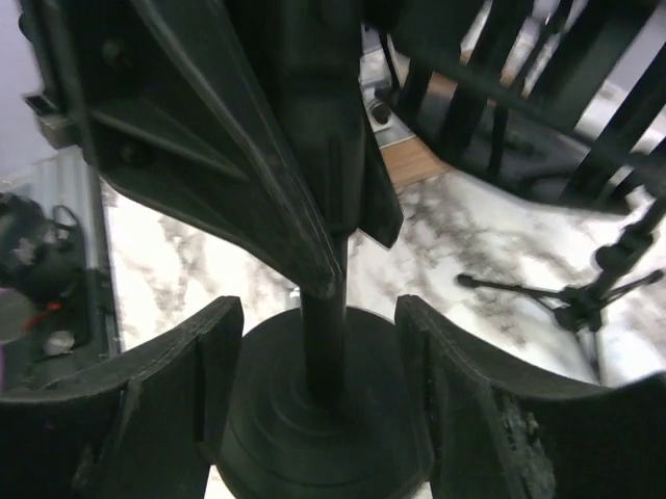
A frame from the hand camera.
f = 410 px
- Checking: how far is pixel column 301, row 104 from my camera right now?
Options: 12.3 inches | 3.9 inches | 21.9 inches | 7.0 inches
- 3.9 inches
- I'm trying to tell which is farther from the camera, pixel column 292, row 325 or pixel column 153, row 41.
Options: pixel column 292, row 325 | pixel column 153, row 41
- pixel column 292, row 325
- whats closer to the camera pixel column 158, row 412 or pixel column 293, row 210
Options: pixel column 293, row 210 | pixel column 158, row 412
- pixel column 158, row 412
- In this image, which is closer: pixel column 341, row 199 or pixel column 24, row 93?
Options: pixel column 24, row 93 | pixel column 341, row 199
- pixel column 341, row 199
- Please give distance of pixel column 341, row 199 from pixel column 301, row 104.
Options: 1.6 inches | 1.0 inches
- 1.0 inches
- Pixel column 158, row 412 and pixel column 293, row 210: distance?
Options: 4.5 inches | 9.2 inches | 2.2 inches | 18.8 inches
- 2.2 inches
